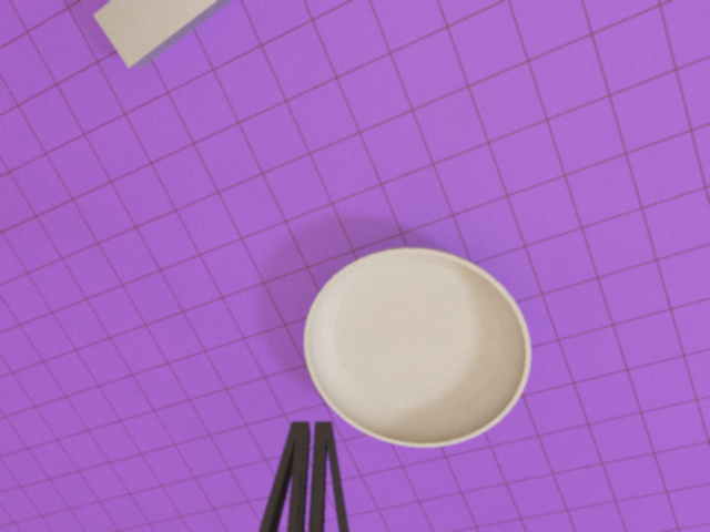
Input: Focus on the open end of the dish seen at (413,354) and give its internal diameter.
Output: 6.0cm
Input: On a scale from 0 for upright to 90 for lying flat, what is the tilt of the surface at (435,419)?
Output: 52°
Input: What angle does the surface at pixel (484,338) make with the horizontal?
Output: 0°
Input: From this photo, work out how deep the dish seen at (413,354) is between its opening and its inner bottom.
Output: 0.8cm
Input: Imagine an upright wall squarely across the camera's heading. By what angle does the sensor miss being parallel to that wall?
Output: 66°
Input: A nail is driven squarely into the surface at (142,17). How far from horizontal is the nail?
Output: 90°
